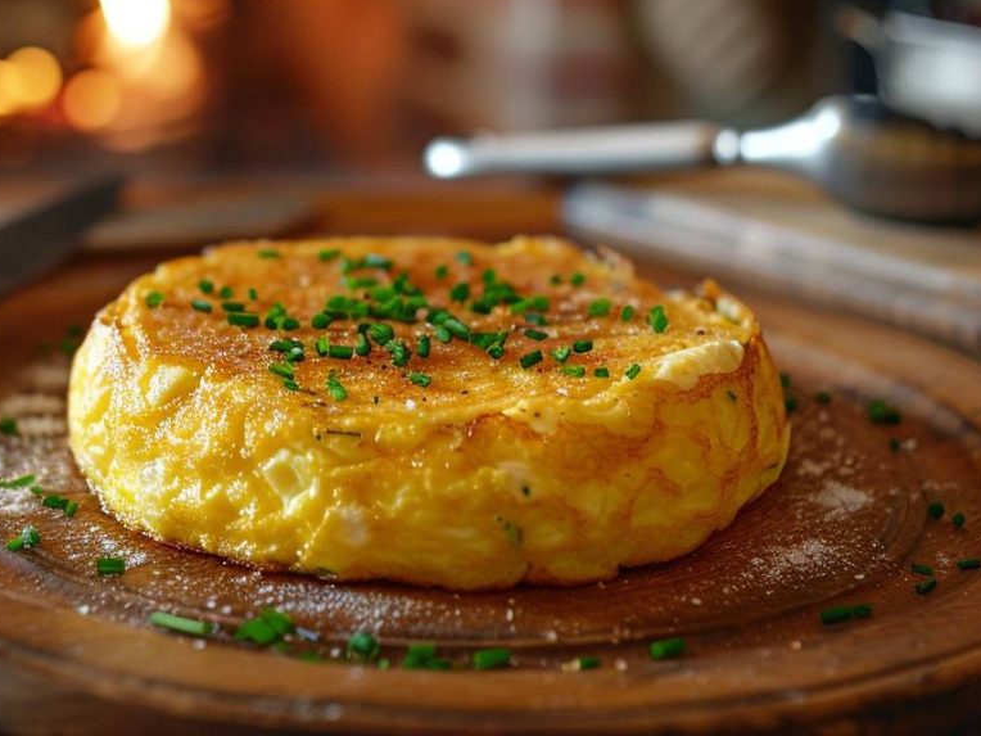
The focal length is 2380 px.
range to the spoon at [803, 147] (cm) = 75.9
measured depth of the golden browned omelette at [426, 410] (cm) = 53.3
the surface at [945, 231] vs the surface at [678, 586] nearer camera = surface at [678, 586]
